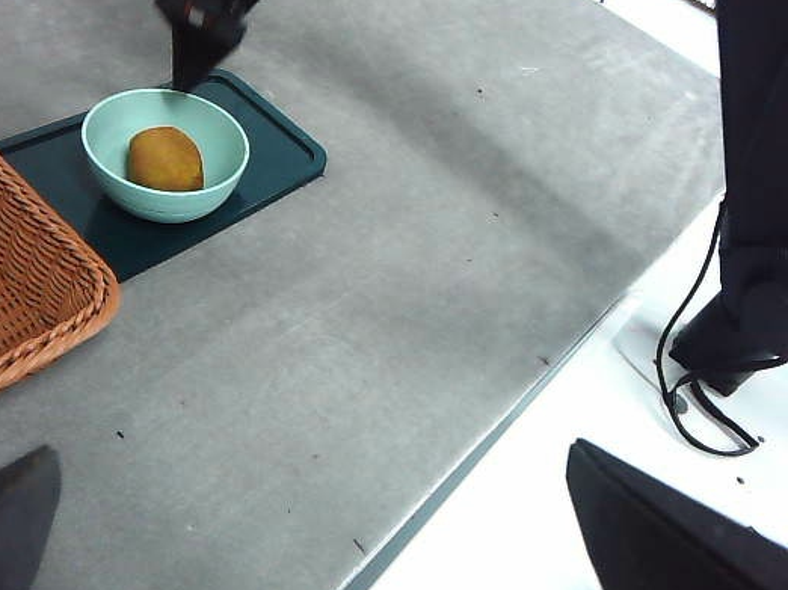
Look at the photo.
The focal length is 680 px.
the yellowish fruit, width 55 mm
What distance is there between the counter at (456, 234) and the yellowish fruit at (166, 159)? 257 mm
Estimate how far from the lens the counter is. 603 mm
